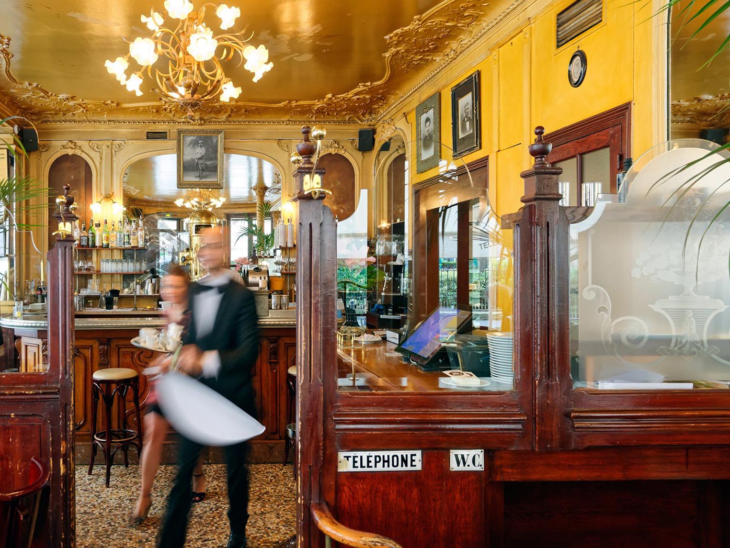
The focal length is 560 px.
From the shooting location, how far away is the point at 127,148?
914 cm

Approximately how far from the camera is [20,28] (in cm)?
584

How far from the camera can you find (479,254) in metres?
2.40

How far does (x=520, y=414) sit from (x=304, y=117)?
7.97 m

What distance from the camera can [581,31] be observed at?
14.2ft

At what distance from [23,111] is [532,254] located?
919cm

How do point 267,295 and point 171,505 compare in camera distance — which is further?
point 267,295

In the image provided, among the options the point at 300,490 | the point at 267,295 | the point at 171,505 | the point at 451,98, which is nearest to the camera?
the point at 300,490

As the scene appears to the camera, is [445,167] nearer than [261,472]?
No

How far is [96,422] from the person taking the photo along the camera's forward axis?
4.43m

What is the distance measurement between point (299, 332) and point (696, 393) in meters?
1.32

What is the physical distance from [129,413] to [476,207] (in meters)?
3.17

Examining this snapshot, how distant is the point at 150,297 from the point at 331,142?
3.99m

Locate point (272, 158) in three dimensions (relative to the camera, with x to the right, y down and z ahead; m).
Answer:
(-1.53, -1.90, 9.26)

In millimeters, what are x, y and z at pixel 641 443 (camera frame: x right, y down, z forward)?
(906, 555, 1827)

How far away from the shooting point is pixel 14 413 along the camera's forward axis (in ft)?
8.26

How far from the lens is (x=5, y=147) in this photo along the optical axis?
8.23 metres

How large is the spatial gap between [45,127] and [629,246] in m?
9.58

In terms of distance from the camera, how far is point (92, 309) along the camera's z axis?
5984 mm

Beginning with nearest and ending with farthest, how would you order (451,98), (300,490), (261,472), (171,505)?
(300,490) < (171,505) < (261,472) < (451,98)

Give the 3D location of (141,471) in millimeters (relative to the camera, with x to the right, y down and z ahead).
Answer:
(-1383, 1224, 3501)

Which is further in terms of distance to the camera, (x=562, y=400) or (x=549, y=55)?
(x=549, y=55)

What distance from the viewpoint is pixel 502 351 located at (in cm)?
197
